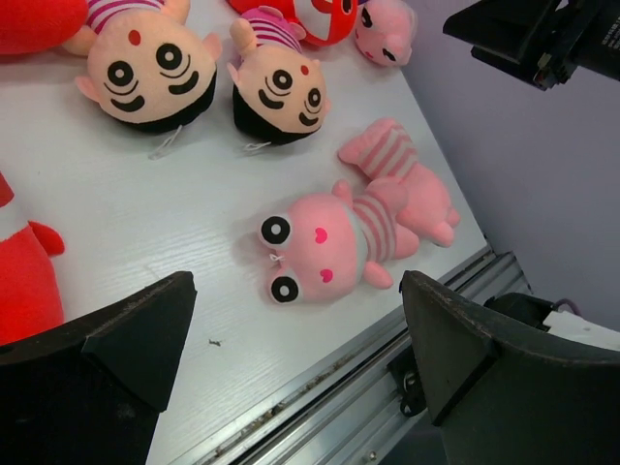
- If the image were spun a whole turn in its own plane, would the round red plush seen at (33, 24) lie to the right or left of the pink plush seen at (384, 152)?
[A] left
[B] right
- A
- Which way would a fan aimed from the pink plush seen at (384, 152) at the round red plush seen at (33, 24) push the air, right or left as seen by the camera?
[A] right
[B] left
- B
